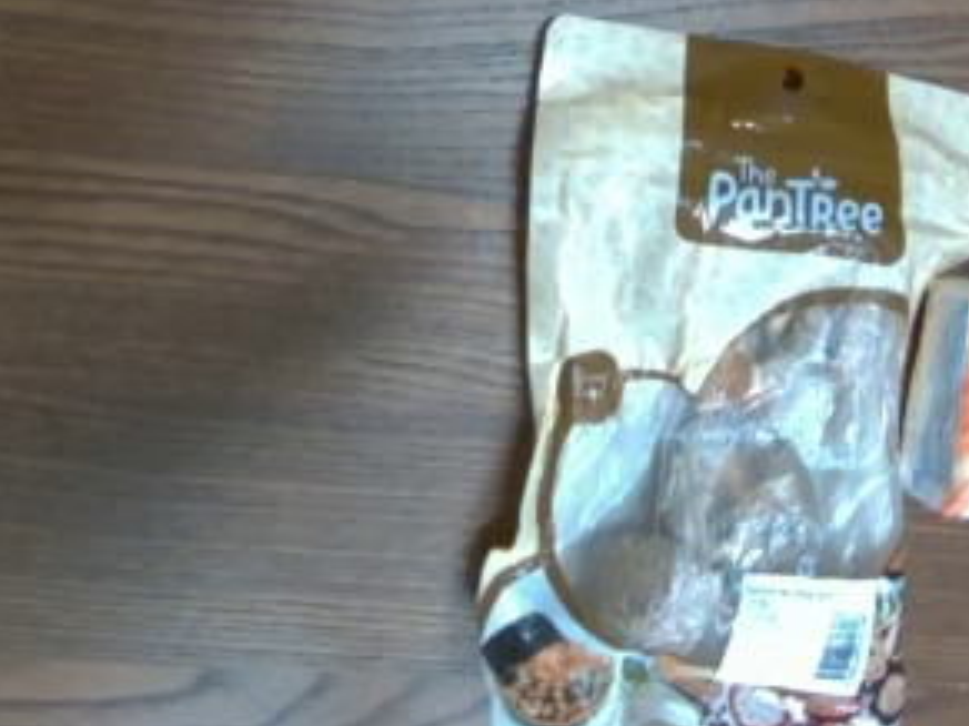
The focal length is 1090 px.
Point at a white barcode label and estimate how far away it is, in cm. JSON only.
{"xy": [800, 637], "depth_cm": 33.6}
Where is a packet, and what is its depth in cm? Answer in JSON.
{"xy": [764, 178], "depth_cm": 32.0}
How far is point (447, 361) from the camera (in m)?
0.344
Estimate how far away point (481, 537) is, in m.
0.353
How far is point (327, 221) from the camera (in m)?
0.334
